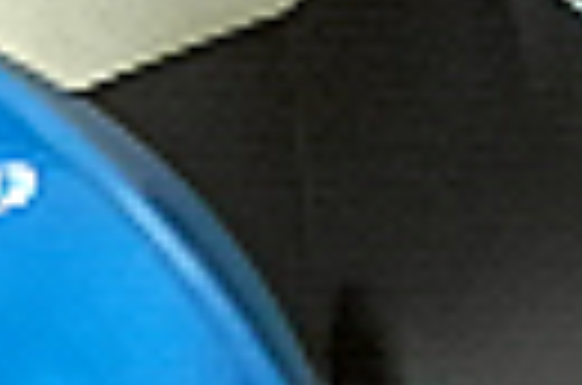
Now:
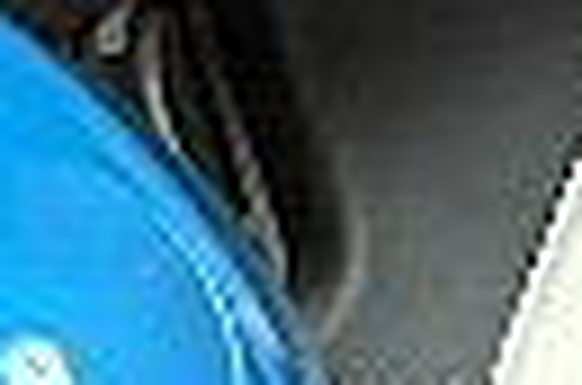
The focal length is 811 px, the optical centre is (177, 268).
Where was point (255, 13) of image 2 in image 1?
out of view
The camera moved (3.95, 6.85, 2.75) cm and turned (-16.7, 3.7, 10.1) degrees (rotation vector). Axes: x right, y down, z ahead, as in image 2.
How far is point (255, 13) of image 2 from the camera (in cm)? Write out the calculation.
Match in image 1: out of view, so can't triangulate
Estimated depth ≈ 40.1 cm
